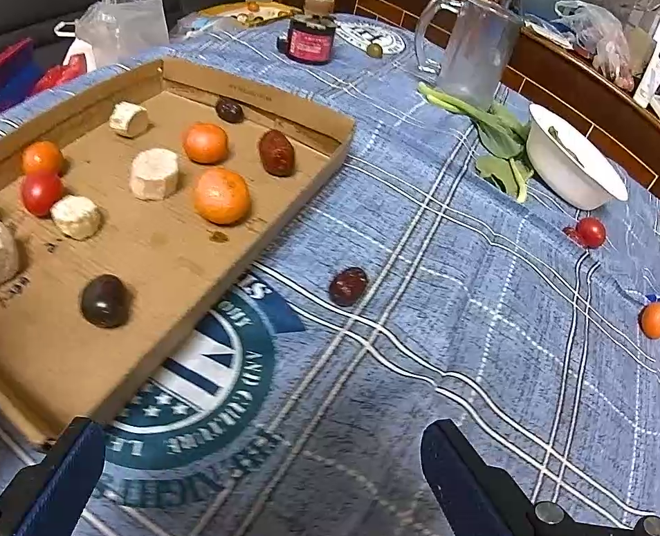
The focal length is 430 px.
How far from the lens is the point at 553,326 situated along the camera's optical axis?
0.29 m

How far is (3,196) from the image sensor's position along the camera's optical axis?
0.783 ft

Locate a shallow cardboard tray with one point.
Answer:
(297,186)

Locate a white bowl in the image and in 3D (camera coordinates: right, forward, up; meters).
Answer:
[577, 165], at (0.252, 0.368, 0.105)

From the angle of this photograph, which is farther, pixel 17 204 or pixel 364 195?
pixel 364 195

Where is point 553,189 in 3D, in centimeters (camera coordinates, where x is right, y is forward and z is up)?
(24.9, 41.7, 8.9)

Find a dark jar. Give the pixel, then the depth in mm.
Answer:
(310, 37), 460 mm

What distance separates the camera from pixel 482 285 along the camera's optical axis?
0.963ft

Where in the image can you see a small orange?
[654,321]

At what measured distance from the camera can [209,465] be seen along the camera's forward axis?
0.553ft

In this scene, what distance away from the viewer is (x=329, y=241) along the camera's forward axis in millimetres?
283

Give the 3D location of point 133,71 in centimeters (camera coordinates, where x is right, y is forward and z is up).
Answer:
(-16.9, 32.5, 18.2)

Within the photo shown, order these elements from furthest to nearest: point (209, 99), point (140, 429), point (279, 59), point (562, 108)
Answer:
point (562, 108), point (279, 59), point (209, 99), point (140, 429)

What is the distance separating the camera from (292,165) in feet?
1.01

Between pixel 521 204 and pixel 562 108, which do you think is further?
pixel 562 108

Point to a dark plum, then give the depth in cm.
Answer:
[106, 300], 18.7 cm

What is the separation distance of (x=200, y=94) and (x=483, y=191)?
273 mm

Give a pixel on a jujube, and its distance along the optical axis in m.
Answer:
[349,286], 0.244 m

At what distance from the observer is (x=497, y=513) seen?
0.07 meters

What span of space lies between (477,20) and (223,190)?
0.39 m

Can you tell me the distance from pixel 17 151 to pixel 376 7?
1.16 metres

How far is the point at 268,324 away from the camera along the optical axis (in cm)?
22.7

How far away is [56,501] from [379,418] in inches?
6.58
